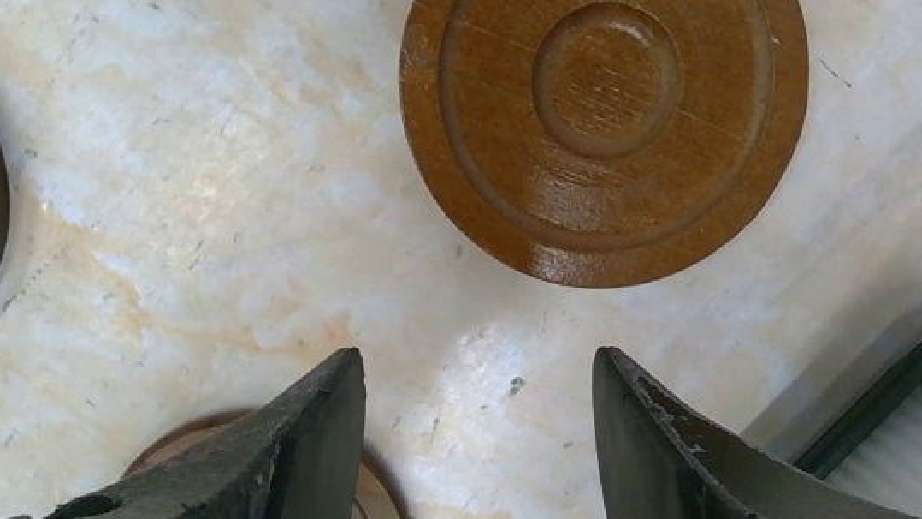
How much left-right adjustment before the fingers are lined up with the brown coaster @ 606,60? Right by 3.3 centimetres
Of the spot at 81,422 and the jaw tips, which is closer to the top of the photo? The jaw tips
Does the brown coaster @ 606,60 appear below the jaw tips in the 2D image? No
